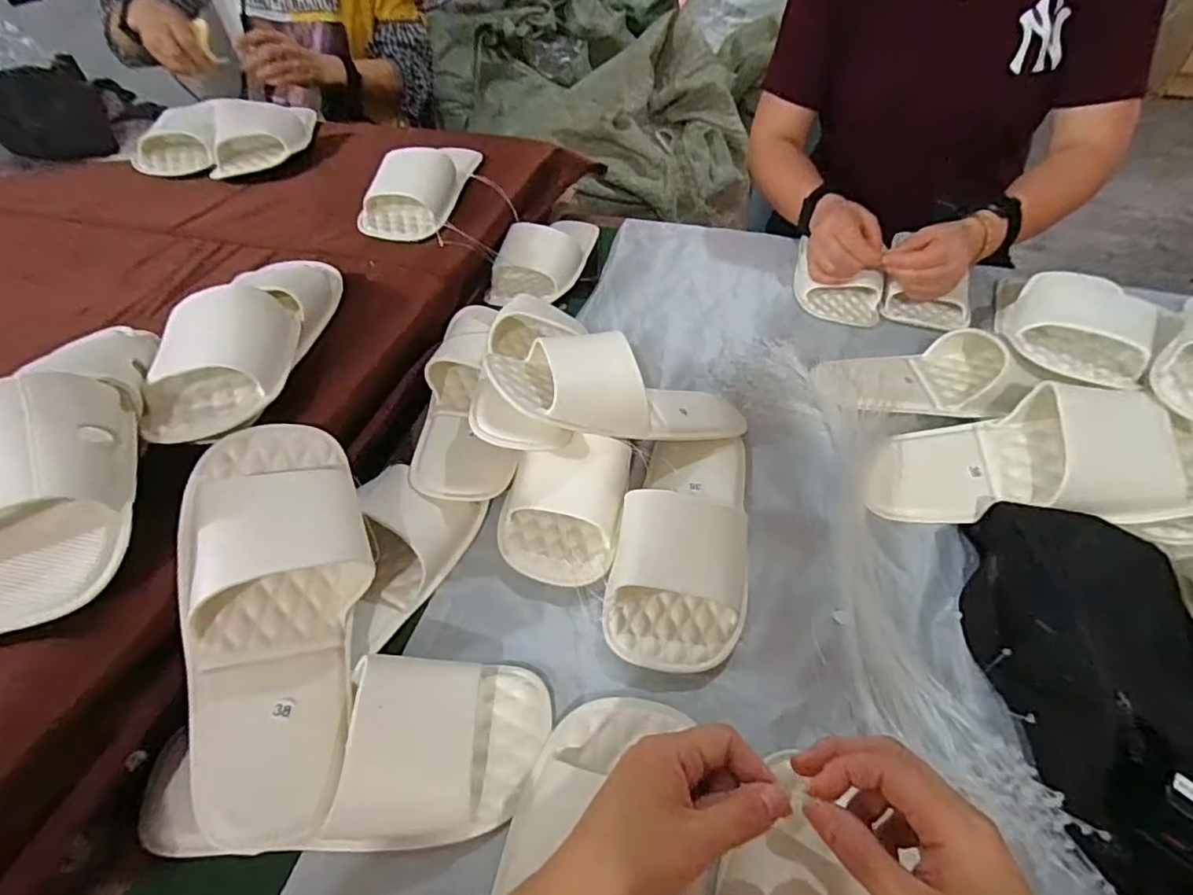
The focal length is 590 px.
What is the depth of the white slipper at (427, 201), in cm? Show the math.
Opposite edges: (357, 229), (482, 155)
Actual size parallel to the image plane ≈ 17.3 cm
Apparent size = sqrt((482 - 357)^2 + (229 - 155)^2) = 145 px
Distance = focal length * actual size / apparent size = 590 * 17.3 / 145 = 70.4 cm
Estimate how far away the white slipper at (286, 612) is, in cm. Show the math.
Opposite edges: (275, 424), (275, 847)
Actual size parallel to the image plane ≈ 27.2 cm
Apparent size = 847 - 424 = 423 px
Distance = focal length * actual size / apparent size = 590 * 27.2 / 423 = 37.9 cm
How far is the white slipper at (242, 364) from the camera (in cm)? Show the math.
Opposite edges: (290, 260), (161, 444)
Actual size parallel to the image plane ≈ 18.1 cm
Apparent size = sqrt((290 - 161)^2 + (444 - 260)^2) = 225 px
Distance = focal length * actual size / apparent size = 590 * 18.1 / 225 = 47.5 cm
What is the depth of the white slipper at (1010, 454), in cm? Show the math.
Opposite edges: (873, 454), (1192, 452)
Actual size parallel to the image plane ≈ 26.4 cm
Apparent size = sqrt((1192 - 873)^2 + (454 - 452)^2) = 319 px
Distance = focal length * actual size / apparent size = 590 * 26.4 / 319 = 48.8 cm
